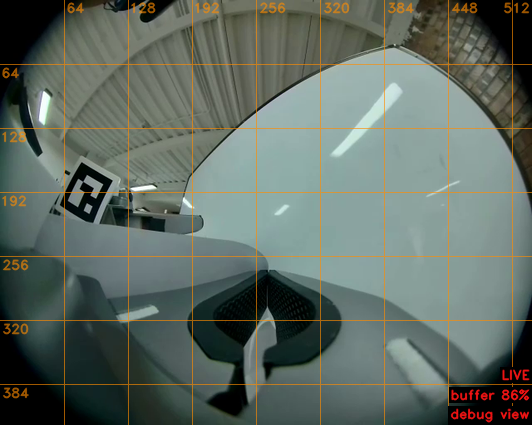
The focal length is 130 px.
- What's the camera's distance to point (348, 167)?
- Point (348, 167) sits about 144 millimetres away.
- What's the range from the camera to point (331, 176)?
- The depth is 157 millimetres.
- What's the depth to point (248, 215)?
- Around 252 millimetres.
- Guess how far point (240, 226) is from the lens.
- The camera is 262 millimetres from point (240, 226).
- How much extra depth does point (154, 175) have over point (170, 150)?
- Roughly 724 millimetres farther from the camera.
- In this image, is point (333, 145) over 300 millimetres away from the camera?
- no
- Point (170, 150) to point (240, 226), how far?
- That's roughly 2672 millimetres.
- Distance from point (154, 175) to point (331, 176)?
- Straight line: 4031 millimetres.
